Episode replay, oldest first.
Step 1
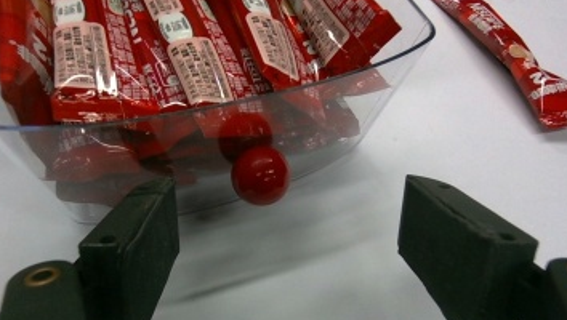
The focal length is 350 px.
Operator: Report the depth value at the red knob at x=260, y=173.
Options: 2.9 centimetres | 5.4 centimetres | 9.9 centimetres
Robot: 9.9 centimetres
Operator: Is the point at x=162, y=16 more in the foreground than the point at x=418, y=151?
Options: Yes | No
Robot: Yes
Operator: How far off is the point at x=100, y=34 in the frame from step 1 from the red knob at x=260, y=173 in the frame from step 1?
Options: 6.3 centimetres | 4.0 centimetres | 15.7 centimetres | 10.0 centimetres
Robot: 6.3 centimetres
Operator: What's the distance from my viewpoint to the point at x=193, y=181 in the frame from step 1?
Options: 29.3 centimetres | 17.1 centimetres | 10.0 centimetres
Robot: 10.0 centimetres
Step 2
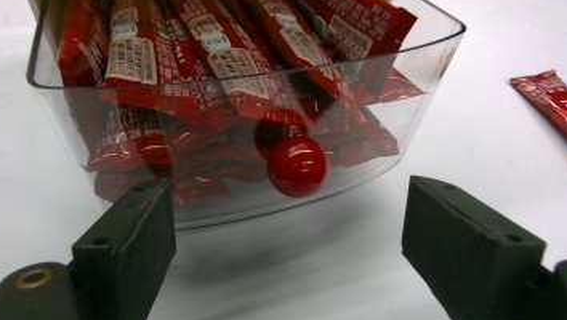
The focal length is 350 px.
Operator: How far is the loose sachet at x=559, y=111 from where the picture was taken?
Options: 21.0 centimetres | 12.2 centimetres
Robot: 21.0 centimetres
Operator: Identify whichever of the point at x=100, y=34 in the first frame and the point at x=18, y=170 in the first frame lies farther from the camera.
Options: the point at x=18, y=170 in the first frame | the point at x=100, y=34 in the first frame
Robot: the point at x=18, y=170 in the first frame
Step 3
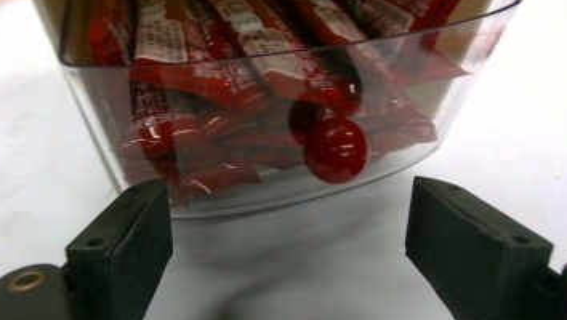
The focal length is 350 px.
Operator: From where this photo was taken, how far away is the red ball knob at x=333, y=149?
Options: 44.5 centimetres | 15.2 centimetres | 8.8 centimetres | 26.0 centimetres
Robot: 8.8 centimetres
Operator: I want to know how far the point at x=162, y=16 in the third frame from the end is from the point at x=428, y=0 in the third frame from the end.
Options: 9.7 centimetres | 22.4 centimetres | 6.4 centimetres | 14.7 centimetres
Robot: 22.4 centimetres
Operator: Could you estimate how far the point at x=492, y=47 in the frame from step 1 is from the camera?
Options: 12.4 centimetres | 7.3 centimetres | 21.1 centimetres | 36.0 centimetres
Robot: 21.1 centimetres
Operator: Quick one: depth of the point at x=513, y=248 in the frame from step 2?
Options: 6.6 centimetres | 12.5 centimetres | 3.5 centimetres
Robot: 6.6 centimetres
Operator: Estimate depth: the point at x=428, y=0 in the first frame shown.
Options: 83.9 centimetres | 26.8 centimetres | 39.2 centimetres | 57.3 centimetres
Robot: 26.8 centimetres
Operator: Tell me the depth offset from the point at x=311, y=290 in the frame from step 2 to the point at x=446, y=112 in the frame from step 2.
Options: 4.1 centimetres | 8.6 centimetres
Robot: 8.6 centimetres
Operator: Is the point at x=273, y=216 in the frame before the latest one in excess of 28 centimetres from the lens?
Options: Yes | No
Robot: No
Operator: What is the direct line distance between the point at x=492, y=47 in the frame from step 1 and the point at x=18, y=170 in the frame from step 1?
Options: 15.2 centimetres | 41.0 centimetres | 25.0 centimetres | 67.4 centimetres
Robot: 25.0 centimetres
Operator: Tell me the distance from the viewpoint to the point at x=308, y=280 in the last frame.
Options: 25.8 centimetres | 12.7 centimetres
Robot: 12.7 centimetres
